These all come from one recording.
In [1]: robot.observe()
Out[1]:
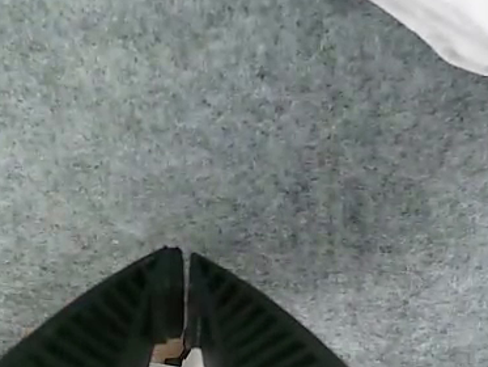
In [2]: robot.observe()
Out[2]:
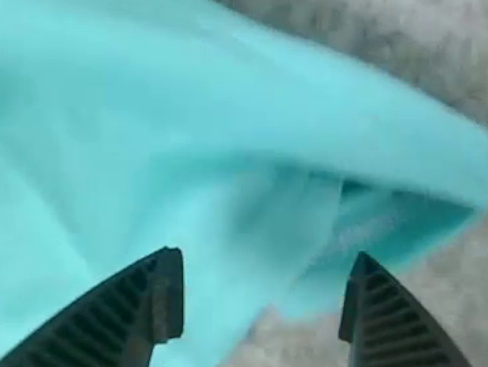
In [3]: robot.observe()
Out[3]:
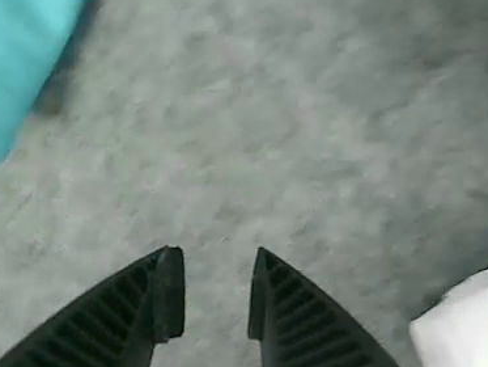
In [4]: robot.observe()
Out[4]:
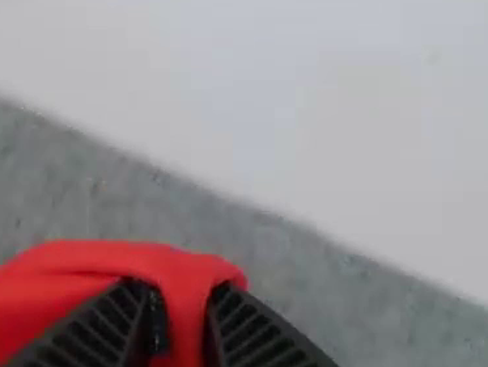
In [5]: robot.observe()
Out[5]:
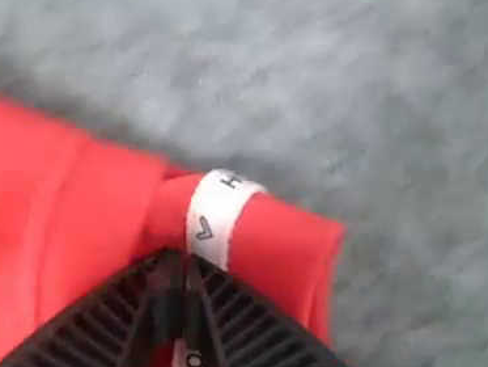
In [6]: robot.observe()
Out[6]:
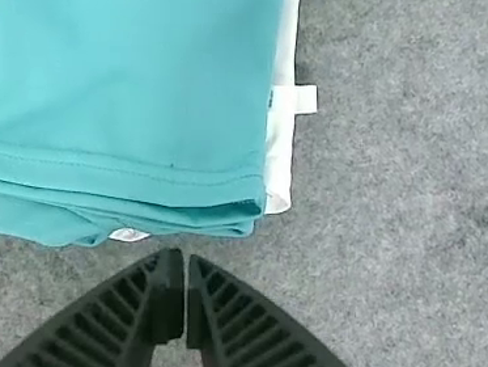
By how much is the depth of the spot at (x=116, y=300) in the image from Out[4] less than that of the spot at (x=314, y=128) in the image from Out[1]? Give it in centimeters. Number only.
7.3
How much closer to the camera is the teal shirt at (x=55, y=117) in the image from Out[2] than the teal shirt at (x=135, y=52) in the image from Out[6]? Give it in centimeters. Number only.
12.8
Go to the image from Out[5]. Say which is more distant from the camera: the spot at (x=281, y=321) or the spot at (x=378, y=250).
spot at (x=378, y=250)
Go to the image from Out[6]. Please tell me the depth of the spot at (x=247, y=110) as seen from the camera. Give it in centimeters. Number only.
27.3
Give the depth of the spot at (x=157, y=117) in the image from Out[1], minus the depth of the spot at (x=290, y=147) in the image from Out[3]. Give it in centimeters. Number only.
-3.1
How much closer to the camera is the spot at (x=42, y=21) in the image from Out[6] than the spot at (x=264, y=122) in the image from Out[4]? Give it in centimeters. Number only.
5.1
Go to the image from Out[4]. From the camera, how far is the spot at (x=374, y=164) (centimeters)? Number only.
32.4
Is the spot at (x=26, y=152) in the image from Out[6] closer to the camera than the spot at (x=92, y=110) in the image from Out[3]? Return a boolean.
False
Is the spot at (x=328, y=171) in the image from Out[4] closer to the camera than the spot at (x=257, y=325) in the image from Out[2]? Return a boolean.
False
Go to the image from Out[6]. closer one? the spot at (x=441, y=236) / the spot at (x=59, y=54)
spot at (x=59, y=54)
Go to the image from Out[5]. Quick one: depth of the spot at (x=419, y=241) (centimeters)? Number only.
13.7
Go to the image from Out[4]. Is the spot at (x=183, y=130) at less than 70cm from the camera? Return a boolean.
True
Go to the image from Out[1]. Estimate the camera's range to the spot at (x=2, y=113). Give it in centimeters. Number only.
19.0
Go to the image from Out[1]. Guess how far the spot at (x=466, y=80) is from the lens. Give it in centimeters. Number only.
17.9
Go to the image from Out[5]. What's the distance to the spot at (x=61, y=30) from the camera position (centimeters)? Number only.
11.8
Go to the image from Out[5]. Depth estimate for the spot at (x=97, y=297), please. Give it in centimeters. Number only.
10.9
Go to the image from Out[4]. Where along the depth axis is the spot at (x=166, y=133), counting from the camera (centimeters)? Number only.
33.1
